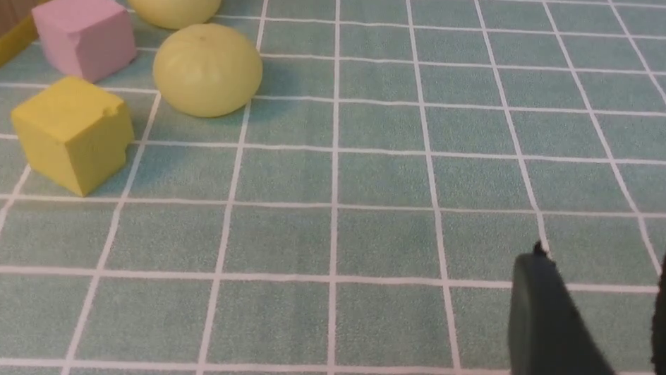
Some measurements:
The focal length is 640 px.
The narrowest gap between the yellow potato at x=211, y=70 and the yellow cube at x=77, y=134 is 2.9 cm.
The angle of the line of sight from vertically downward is 43 degrees.
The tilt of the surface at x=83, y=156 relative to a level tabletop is 89 degrees.
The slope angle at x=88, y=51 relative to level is 89 degrees.
